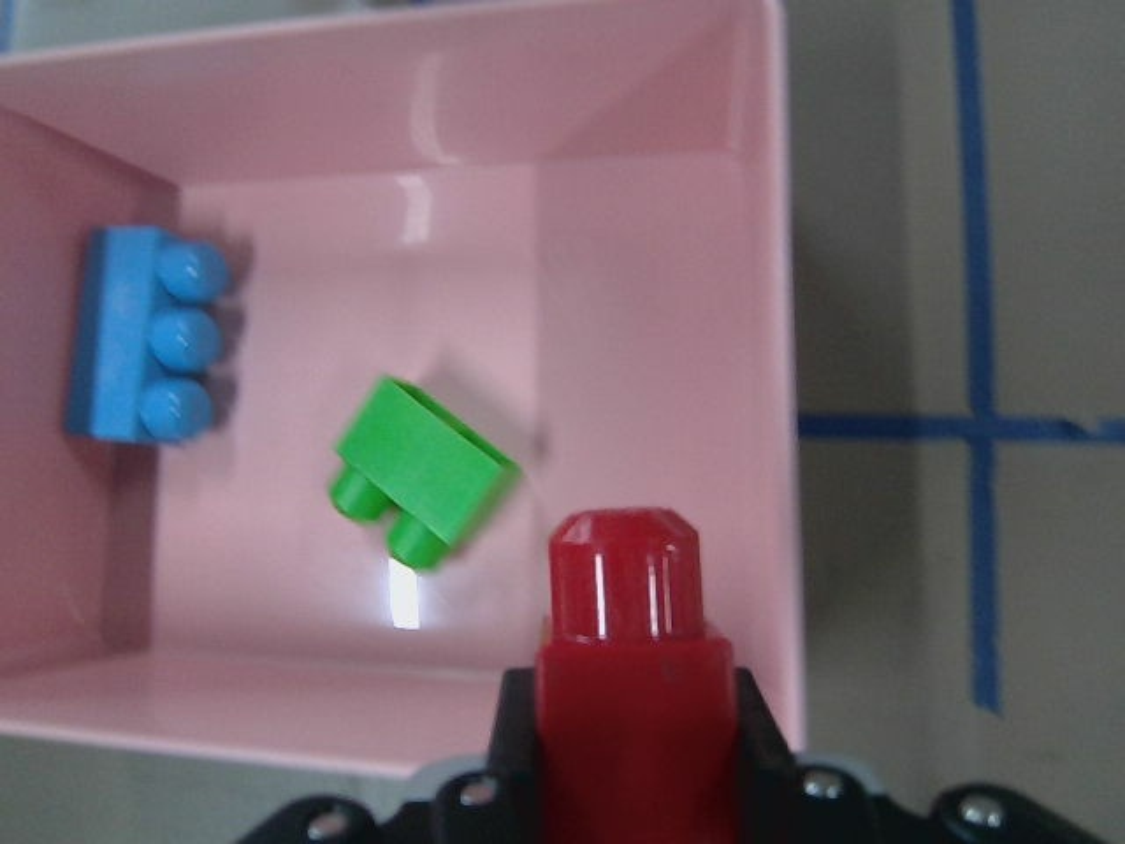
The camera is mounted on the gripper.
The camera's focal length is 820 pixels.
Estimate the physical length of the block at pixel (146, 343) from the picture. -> approximately 3.6 inches
